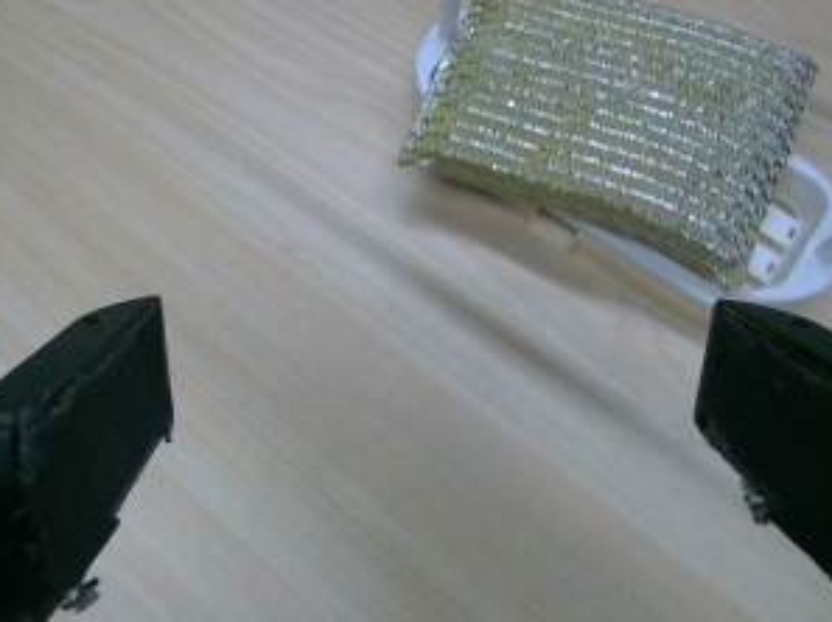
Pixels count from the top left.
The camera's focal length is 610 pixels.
For this image, determine the depth of the glittery gold-and-silver cloth. Give it in millimetres.
213
what length is the glittery gold-and-silver cloth
Give it in millimetres.
126
